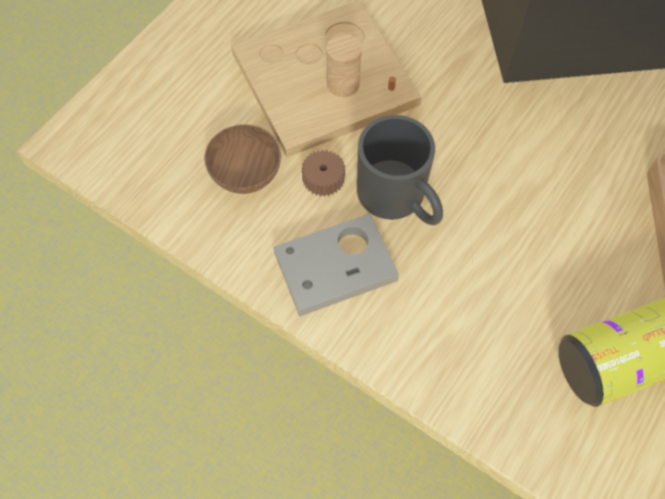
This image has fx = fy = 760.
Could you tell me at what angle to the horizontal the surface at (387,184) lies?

89 deg

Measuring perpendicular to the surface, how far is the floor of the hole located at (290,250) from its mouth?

0.7 centimeters

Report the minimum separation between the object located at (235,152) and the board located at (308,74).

0.6 centimeters

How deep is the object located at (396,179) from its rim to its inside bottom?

7.1 centimeters

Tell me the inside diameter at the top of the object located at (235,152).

7.4 centimeters

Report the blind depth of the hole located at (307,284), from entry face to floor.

0.8 centimeters

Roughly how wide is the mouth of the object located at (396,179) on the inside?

6.4 centimeters

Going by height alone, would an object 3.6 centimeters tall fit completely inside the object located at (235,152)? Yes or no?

No

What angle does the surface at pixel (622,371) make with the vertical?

59 deg

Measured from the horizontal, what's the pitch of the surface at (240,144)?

1 deg

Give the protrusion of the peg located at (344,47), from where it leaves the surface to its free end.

5.7 centimeters

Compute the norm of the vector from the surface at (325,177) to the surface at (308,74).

13.5 centimeters

